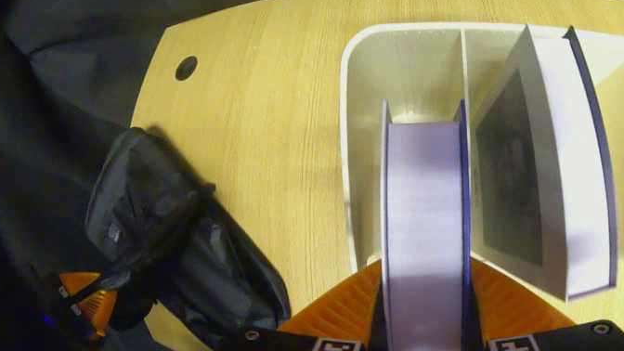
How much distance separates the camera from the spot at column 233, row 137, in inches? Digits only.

17.9

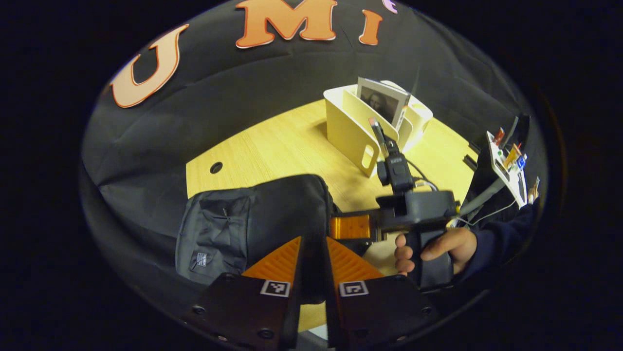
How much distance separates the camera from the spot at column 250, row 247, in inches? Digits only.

11.1

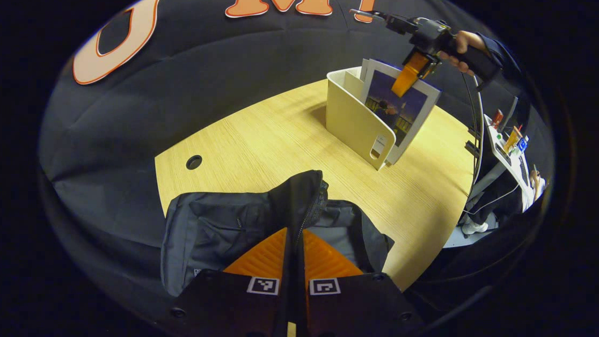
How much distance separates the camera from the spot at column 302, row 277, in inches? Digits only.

2.8

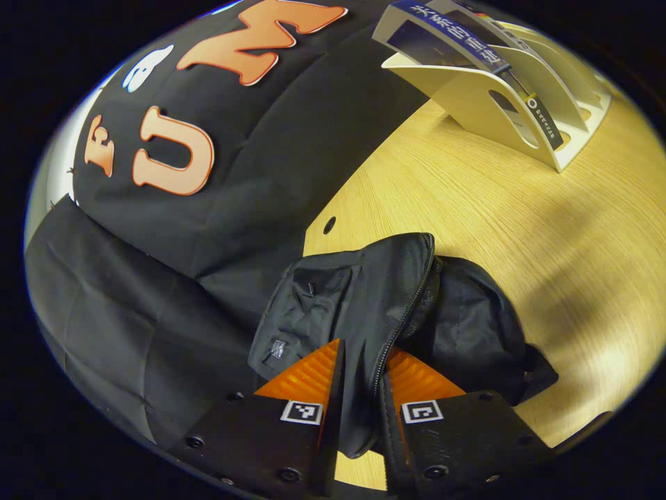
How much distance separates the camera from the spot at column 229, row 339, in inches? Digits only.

28.5

